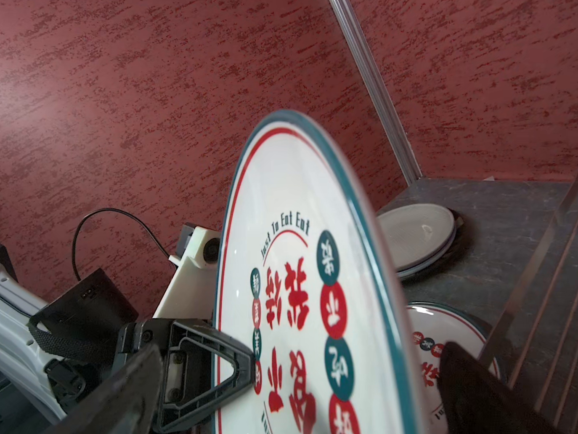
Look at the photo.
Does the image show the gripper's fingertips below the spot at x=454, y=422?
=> no
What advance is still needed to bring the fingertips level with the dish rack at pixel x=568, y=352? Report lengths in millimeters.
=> 123 millimeters
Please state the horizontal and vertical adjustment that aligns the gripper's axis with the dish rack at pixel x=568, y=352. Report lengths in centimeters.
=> right by 27.4 centimeters, then down by 16.7 centimeters
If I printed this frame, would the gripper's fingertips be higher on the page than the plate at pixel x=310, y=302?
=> no
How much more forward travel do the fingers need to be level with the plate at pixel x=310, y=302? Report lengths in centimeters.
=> 1.9 centimeters
